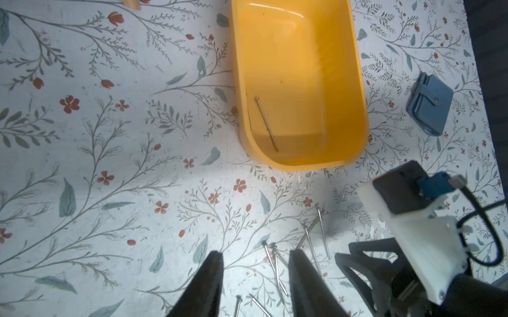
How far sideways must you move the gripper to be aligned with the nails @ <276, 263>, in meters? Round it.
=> Right: 0.03 m
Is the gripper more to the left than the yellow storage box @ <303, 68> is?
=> Yes
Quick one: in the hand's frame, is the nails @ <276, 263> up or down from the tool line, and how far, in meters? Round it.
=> Down: 0.13 m
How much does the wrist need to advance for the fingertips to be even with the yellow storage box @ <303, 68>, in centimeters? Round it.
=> 25 cm
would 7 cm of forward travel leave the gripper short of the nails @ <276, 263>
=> Yes
